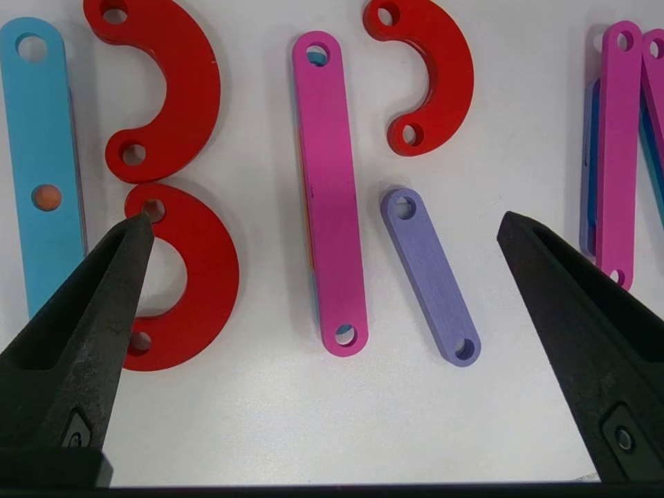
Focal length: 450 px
> Set the gripper width for the purple strip at (x=431, y=277): how wide is it? Roughly is fine. Don't use digits.
Twenty millimetres
> How far is the pink strip at (x=330, y=194) from where the picture was taken? Roughly is fine. Don't use digits.
One hundred eighty-three millimetres
> Please identify which of the purple strip at (x=431, y=277) and the blue strip at (x=39, y=165) is nearest the camera.
The blue strip
> If you measured the purple strip at (x=431, y=277) with a tape, what would you get along its longest side? Roughly is fine. Don't use digits.
Eighty-eight millimetres
